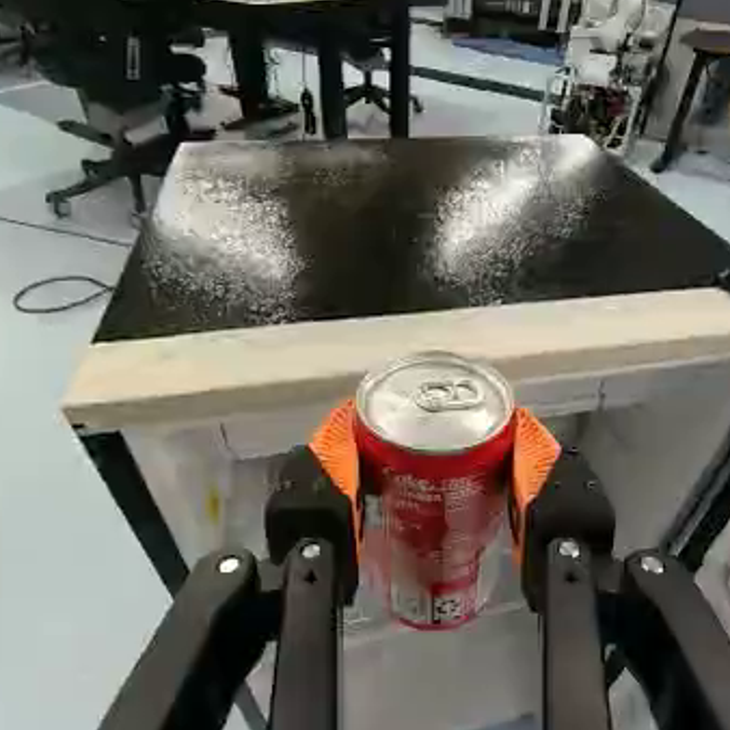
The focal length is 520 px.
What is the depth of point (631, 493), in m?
0.546
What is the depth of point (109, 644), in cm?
87.2
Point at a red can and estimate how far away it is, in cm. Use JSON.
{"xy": [435, 528], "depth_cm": 17.2}
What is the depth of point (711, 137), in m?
3.064
